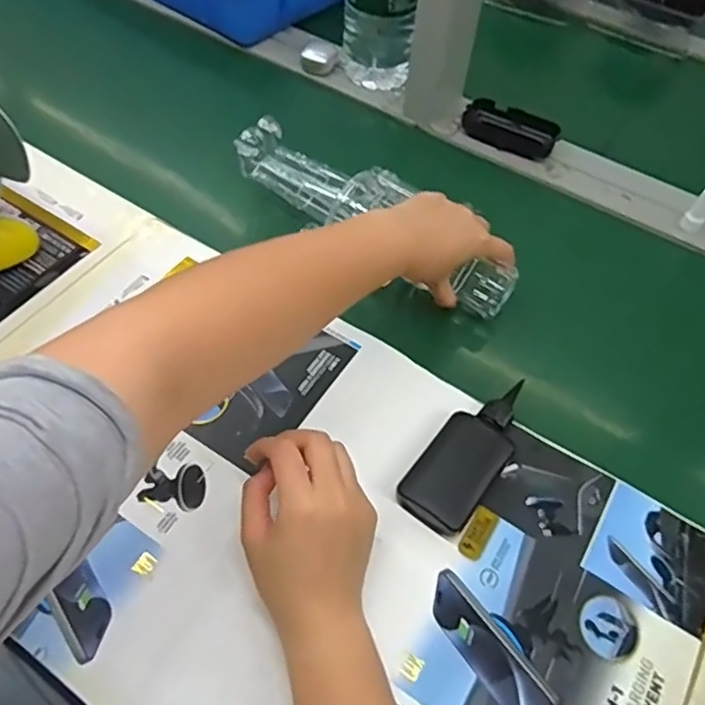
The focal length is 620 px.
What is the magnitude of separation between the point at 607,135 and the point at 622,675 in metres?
0.86

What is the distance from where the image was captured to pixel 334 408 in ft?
1.66

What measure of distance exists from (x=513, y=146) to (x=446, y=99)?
9.6cm

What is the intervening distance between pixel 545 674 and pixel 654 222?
0.50 m

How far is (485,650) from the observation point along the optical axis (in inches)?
16.28

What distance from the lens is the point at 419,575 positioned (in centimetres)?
44.1

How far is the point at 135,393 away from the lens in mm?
318

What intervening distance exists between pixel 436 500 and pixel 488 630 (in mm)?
93

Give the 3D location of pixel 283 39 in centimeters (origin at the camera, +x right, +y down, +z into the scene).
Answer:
(-9.3, -42.3, 83.5)

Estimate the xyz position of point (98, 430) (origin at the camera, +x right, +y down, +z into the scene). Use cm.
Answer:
(-11.5, 3.5, 28.0)

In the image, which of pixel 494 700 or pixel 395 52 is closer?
pixel 494 700

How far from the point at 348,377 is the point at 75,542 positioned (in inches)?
10.96

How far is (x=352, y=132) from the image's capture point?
34.23 inches

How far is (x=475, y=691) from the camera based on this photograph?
1.312 ft

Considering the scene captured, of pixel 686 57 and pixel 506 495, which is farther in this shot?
pixel 686 57

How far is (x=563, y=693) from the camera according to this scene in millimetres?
402

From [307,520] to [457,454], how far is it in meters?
0.16

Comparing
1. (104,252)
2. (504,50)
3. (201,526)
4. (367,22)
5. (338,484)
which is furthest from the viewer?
(504,50)

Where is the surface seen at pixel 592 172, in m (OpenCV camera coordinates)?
(0.273, -0.205, 0.703)

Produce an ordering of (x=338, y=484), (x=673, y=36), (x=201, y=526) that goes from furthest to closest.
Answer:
(x=673, y=36), (x=201, y=526), (x=338, y=484)

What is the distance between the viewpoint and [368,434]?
0.49 meters

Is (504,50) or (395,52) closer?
(395,52)

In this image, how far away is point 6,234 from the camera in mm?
560
